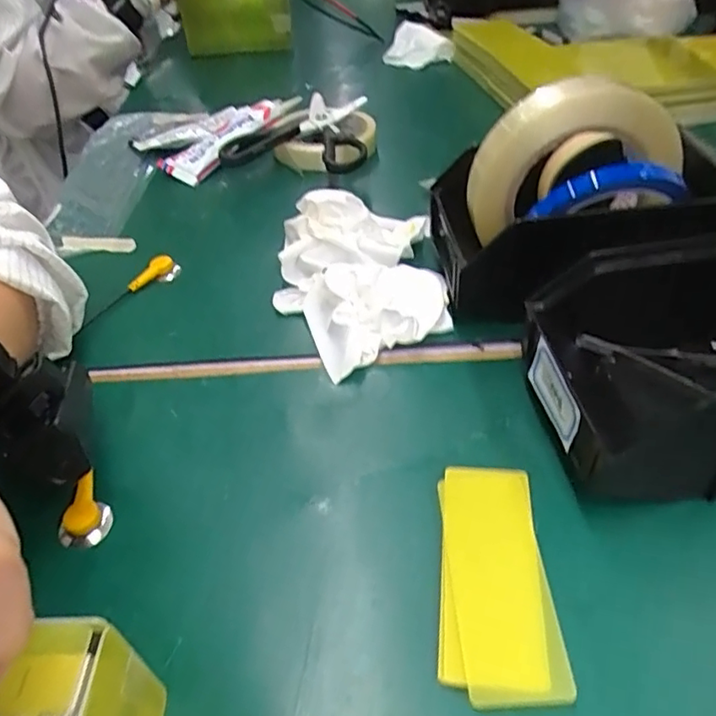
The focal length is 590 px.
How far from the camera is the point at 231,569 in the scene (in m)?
0.274

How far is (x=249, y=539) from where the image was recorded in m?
0.283

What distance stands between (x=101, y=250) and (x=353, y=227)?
21.3 centimetres

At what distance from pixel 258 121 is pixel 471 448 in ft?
1.431

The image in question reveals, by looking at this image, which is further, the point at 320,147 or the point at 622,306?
the point at 320,147

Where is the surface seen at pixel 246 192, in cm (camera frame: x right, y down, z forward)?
(-10.5, -15.6, 55.8)

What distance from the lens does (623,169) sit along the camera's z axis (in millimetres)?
304

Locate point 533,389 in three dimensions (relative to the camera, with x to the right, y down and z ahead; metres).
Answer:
(0.093, 0.017, 0.316)

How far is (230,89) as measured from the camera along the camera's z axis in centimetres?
84.2

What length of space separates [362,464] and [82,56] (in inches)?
24.94

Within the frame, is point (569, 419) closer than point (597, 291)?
Yes

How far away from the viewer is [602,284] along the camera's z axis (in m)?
0.305

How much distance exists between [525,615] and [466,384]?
0.137 metres

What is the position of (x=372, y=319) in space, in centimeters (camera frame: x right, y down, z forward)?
(0.9, -2.3, 35.5)

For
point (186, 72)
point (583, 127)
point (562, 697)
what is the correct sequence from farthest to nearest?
point (186, 72) → point (583, 127) → point (562, 697)

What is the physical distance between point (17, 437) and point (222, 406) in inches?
4.31

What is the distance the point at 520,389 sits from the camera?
1.079ft

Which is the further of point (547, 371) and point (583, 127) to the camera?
point (583, 127)

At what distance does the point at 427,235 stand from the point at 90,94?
1.801 ft

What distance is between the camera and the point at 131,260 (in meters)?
0.480

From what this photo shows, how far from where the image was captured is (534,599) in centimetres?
24.4

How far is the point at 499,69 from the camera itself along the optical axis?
2.240ft

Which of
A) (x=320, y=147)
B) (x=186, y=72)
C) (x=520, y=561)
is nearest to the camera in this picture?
(x=520, y=561)
